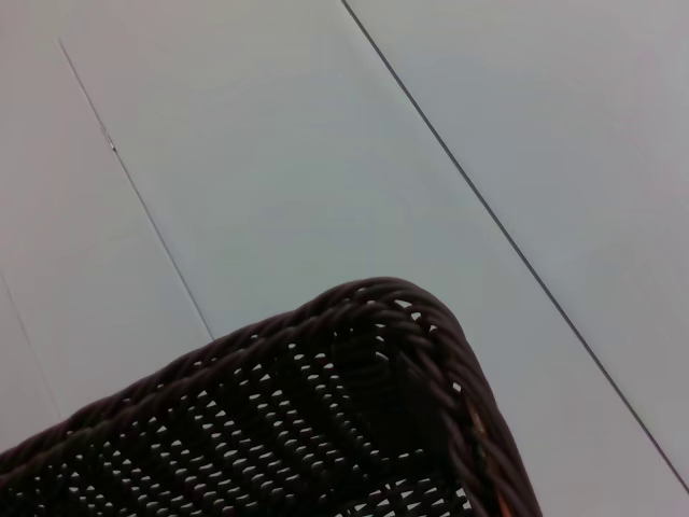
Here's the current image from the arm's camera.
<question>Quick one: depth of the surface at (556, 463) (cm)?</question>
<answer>46.5 centimeters</answer>
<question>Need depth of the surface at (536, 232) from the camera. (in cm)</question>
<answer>47.6 centimeters</answer>
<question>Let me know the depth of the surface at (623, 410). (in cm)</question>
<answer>45.6 centimeters</answer>
